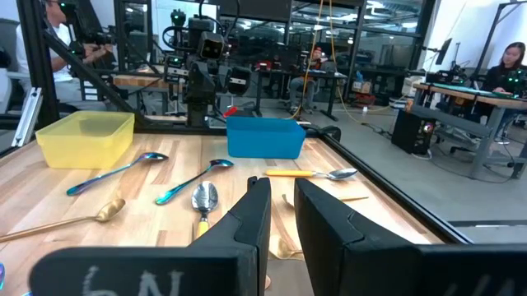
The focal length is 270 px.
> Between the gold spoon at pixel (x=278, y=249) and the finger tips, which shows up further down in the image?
In the image, the gold spoon at pixel (x=278, y=249) appears further down.
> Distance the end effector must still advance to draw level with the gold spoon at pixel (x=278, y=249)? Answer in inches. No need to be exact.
7 in ahead.
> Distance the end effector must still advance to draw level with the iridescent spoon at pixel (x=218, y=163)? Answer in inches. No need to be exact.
16 in ahead.
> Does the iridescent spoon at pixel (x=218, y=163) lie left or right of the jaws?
Left for the iridescent spoon at pixel (x=218, y=163).
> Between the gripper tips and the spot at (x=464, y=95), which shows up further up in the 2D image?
The spot at (x=464, y=95) is further up in the 2D image.
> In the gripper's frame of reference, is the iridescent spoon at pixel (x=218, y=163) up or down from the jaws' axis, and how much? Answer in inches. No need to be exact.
Move 7 in down.
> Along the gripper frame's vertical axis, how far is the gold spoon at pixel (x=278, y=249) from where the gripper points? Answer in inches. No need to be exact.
It's 7 in down in the gripper's frame.
